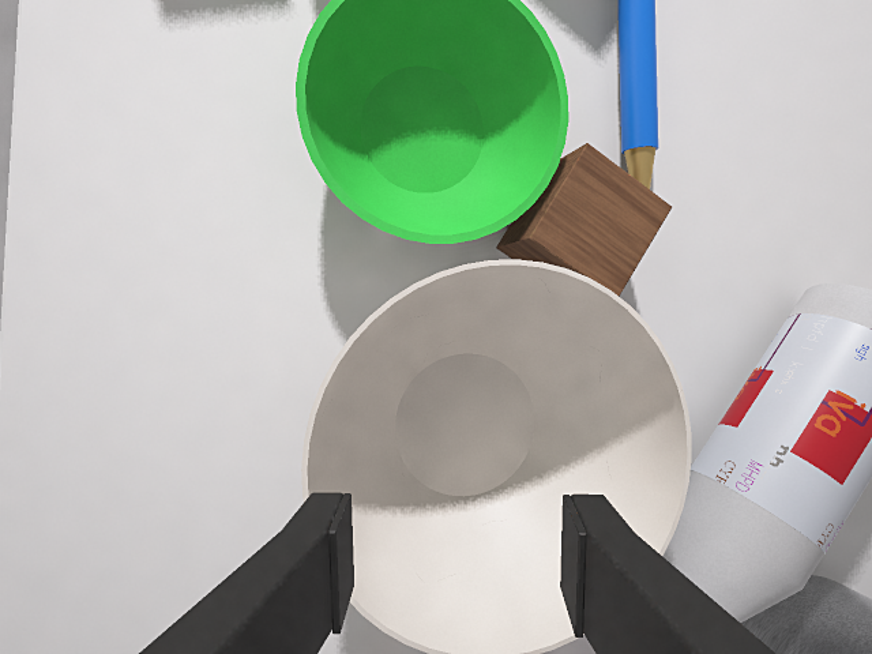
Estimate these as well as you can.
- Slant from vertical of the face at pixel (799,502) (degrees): 70°
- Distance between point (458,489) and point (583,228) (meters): 0.113 m
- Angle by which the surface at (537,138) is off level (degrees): 66°
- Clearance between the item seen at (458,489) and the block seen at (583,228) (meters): 0.008 m
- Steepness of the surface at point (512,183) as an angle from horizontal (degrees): 61°
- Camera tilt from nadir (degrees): 12°
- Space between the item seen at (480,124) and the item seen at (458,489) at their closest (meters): 0.014 m
